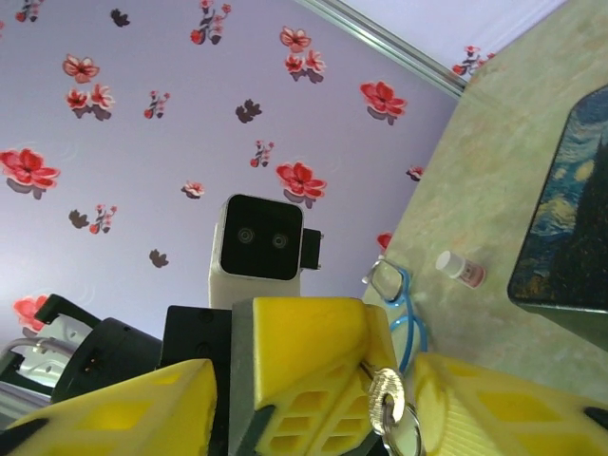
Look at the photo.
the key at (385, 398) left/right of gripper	Right
